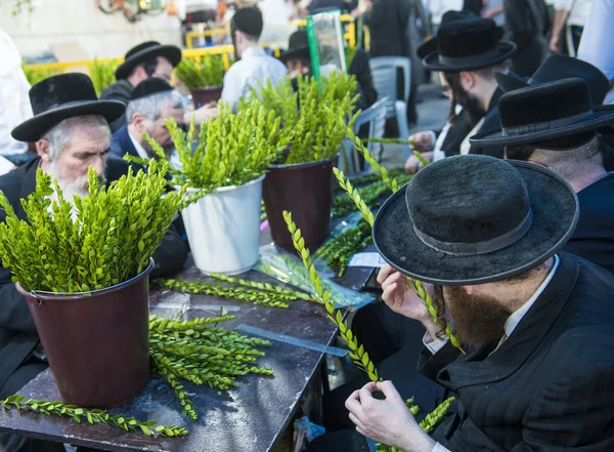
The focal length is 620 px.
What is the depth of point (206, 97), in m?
6.098
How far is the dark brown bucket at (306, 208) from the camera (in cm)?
243.2
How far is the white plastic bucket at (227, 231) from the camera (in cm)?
221.9
